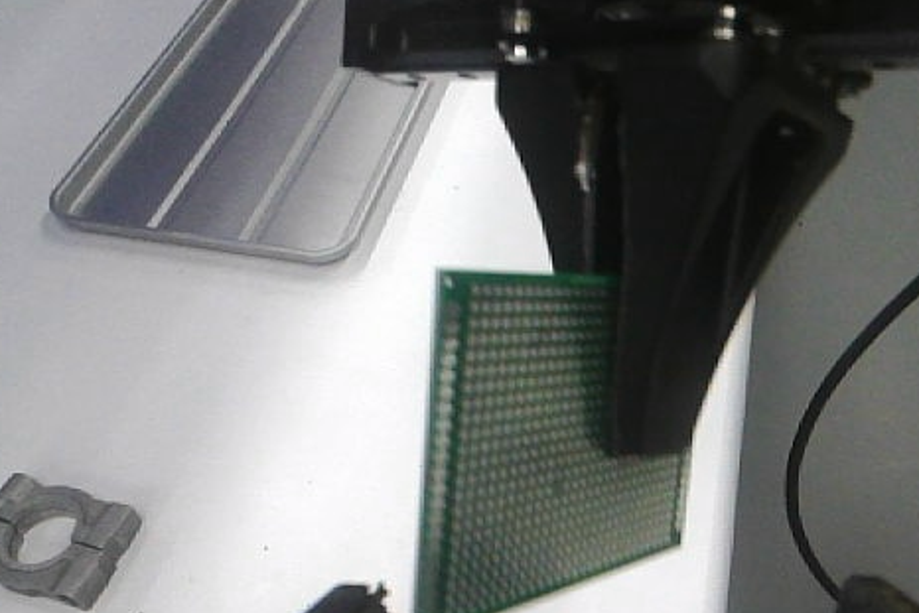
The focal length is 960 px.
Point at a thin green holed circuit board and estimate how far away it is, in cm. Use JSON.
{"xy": [529, 509], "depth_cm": 16.9}
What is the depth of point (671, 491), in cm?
20.5
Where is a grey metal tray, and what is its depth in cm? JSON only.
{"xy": [257, 148], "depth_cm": 49.0}
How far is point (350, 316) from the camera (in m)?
0.426
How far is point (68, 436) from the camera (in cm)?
38.5
